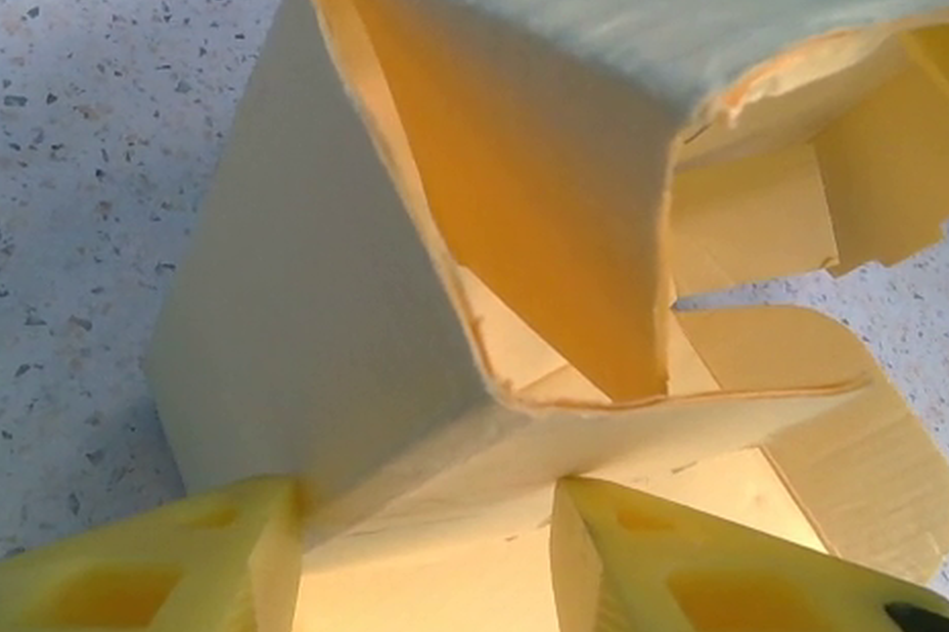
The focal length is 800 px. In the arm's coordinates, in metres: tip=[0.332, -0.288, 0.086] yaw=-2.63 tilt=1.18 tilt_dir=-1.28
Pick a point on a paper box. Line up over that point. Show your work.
Paper box: pixel (375, 350)
Where the gripper would land: (425, 518)
Offset right in the picture ~ -0.019 m
Offset up in the picture ~ 0.006 m
Picture right, in the arm's axes = (cos(yaw), sin(yaw)) = (cos(-2.63), sin(-2.63)) = (-0.872, -0.490)
Picture up, in the arm's axes = (-sin(yaw), cos(yaw)) = (0.490, -0.872)
Move = offset right * picture right + offset up * picture up = -0.019 * (-0.872, -0.490) + 0.006 * (0.490, -0.872) = (0.020, 0.004) m
New position = tip + move = (0.332, -0.288) + (0.020, 0.004) = (0.352, -0.284) m
Length of the move = sqrt(0.020**2 + 0.004**2) = 0.02040 m
Lined up already (within 0.02 m)? 0.02040 >= 0.02, so no
